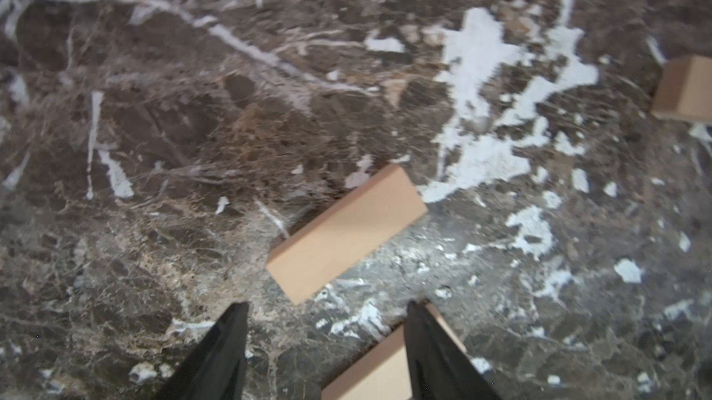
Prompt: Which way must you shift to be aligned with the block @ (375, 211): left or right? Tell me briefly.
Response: Aligning the TCP with the block @ (375, 211) requires a shift to the right.

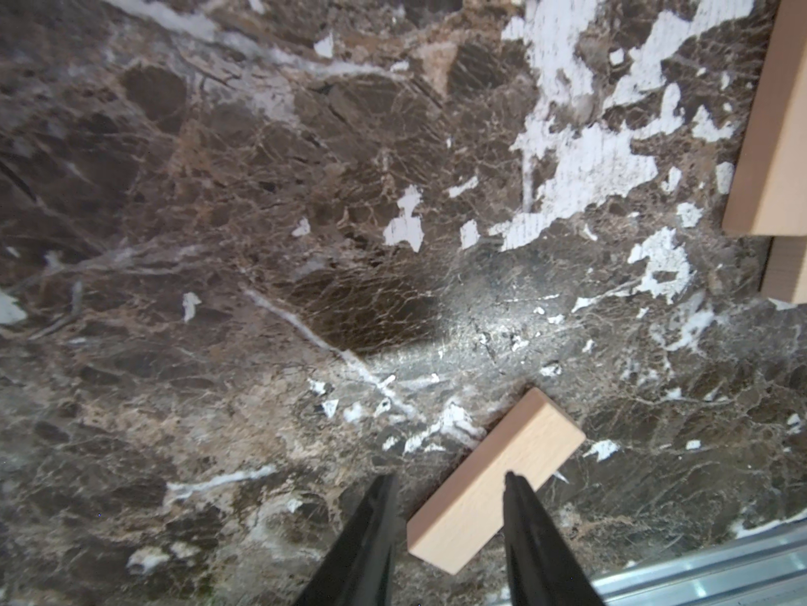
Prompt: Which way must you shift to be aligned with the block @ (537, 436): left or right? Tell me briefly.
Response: Aligning the TCP with the block @ (537, 436) requires a shift to the right.

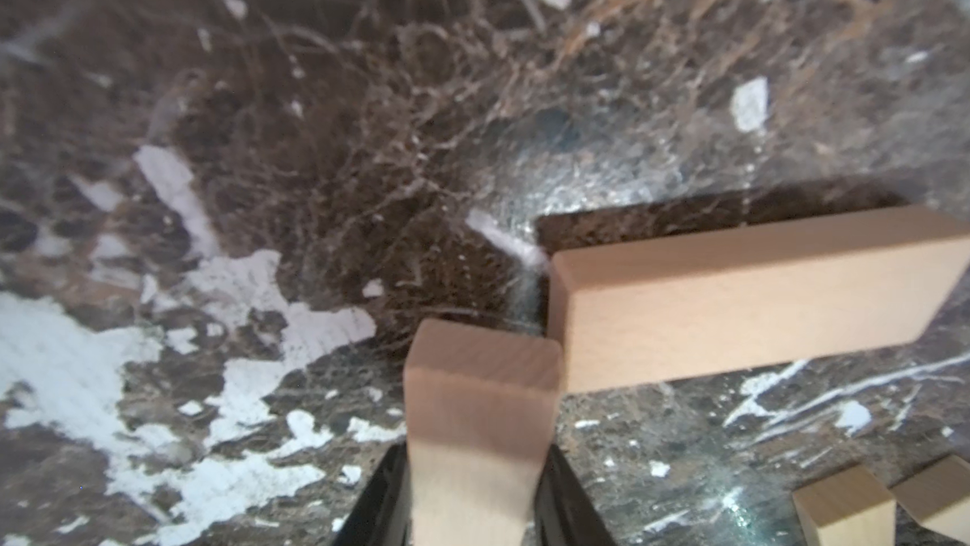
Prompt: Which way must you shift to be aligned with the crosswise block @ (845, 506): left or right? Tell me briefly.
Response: Aligning the TCP with the crosswise block @ (845, 506) requires a shift to the right.

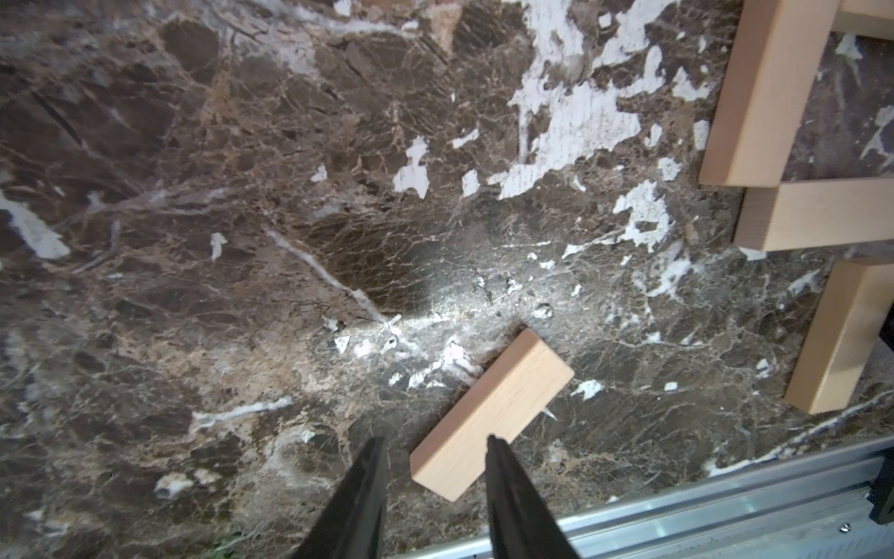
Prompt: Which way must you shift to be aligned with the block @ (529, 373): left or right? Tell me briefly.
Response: Aligning the TCP with the block @ (529, 373) requires a shift to the right.

